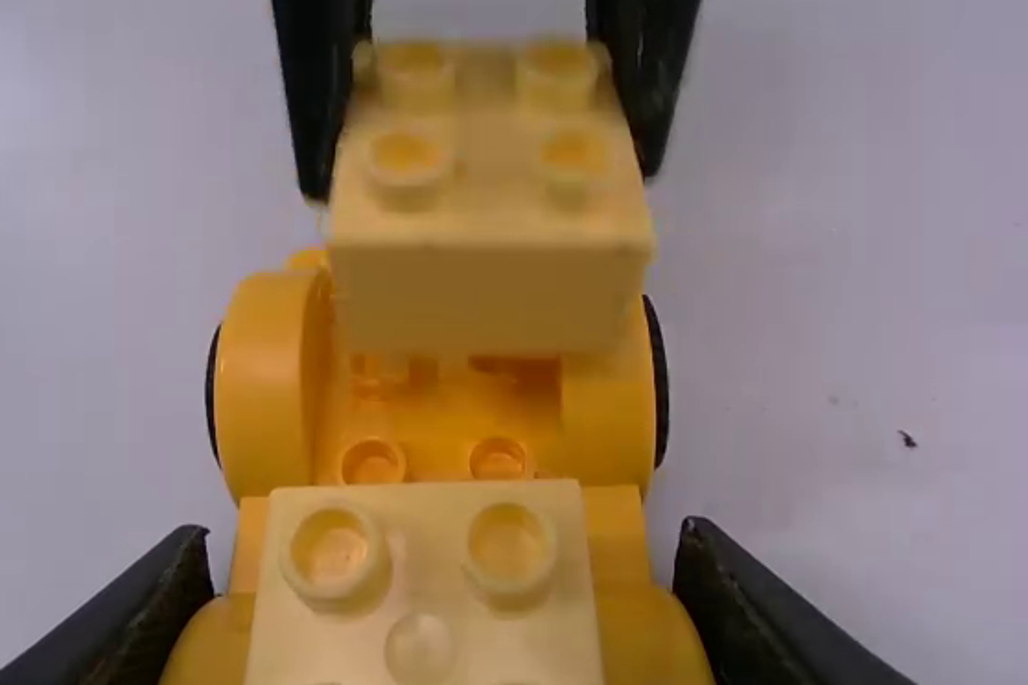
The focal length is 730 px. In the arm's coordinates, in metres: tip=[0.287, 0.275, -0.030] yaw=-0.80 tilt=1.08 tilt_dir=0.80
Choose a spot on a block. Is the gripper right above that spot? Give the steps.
Block: pixel (424, 608)
Spot straight below the gripper: (446, 567)
Offset right in the image ≈ -0.001 m
Offset up in the image ≈ -0.012 m
Image right, in the arm's axes = (cos(yaw), sin(yaw)) = (cos(-0.80), sin(-0.80)) = (0.697, -0.717)
Image up, in the arm's axes = (-sin(yaw), cos(yaw)) = (0.717, 0.697)
Move = offset right · image right + offset up · image up = -0.001 · (0.697, -0.717) + (-0.012) · (0.717, 0.697) = (-0.009, -0.008) m
Goal = tip + move = (0.287, 0.275) + (-0.009, -0.008) = (0.278, 0.267) m
Length of the move = √((-0.009)² + (-0.008)²) = 0.012 m
Lined up (within 0.02 m)? 0.012 < 0.02, so yes
